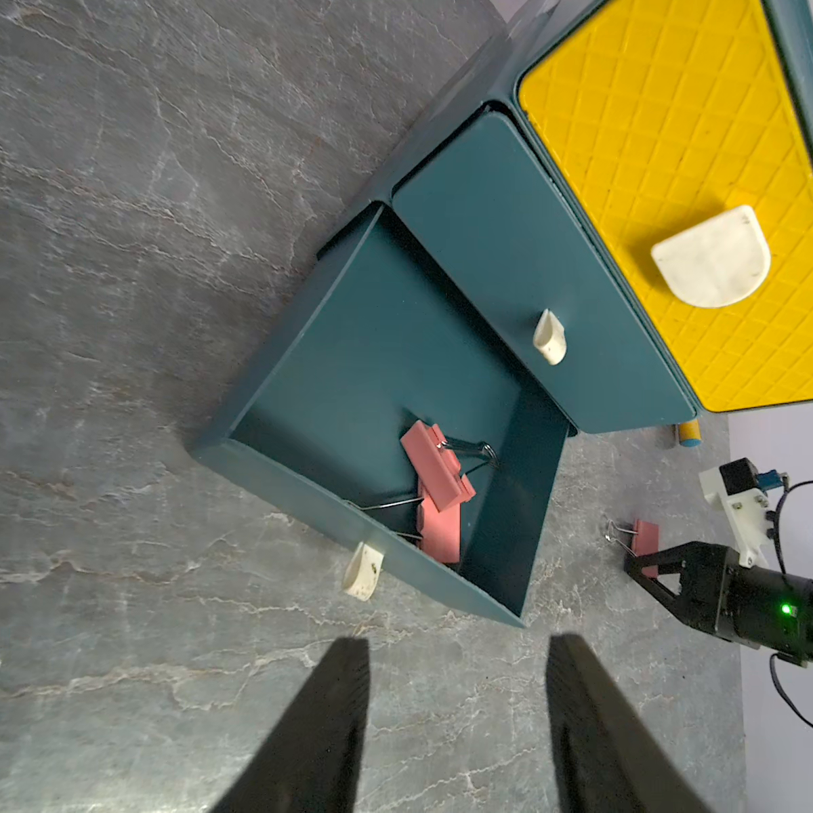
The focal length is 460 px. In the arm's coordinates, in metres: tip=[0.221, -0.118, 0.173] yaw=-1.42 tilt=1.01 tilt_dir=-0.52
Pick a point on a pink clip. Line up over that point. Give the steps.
Pink clip: at (433, 461)
Where the gripper would land: (201, 589)
Offset right in the picture ≈ 0.116 m
Offset up in the picture ≈ 0.061 m
Picture right, in the arm's axes = (cos(yaw), sin(yaw)) = (cos(-1.42), sin(-1.42)) = (0.150, -0.989)
Picture up, in the arm's axes = (-sin(yaw), cos(yaw)) = (0.989, 0.150)
Move = offset right × picture right + offset up × picture up = 0.116 × (0.150, -0.989) + 0.061 × (0.989, 0.150) = (0.078, -0.106) m
Target = tip + move = (0.221, -0.118) + (0.078, -0.106) = (0.299, -0.224) m
Length of the move = √(0.078² + (-0.106)²) = 0.132 m
Already lined up (within 0.02 m)? 0.132 ≥ 0.02, so no
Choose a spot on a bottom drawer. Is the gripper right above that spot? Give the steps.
Bottom drawer: at (379, 353)
Where the gripper would land: (201, 589)
Offset right in the picture ≈ 0.086 m
Offset up in the picture ≈ 0.125 m
Picture right, in the arm's axes = (cos(yaw), sin(yaw)) = (cos(-1.42), sin(-1.42)) = (0.150, -0.989)
Picture up, in the arm's axes = (-sin(yaw), cos(yaw)) = (0.989, 0.150)
Move = offset right × picture right + offset up × picture up = 0.086 × (0.150, -0.989) + 0.125 × (0.989, 0.150) = (0.137, -0.066) m
Target = tip + move = (0.221, -0.118) + (0.137, -0.066) = (0.358, -0.184) m
Length of the move = √(0.137² + (-0.066)²) = 0.152 m
Lined up (within 0.02 m)? 0.152 ≥ 0.02, so no
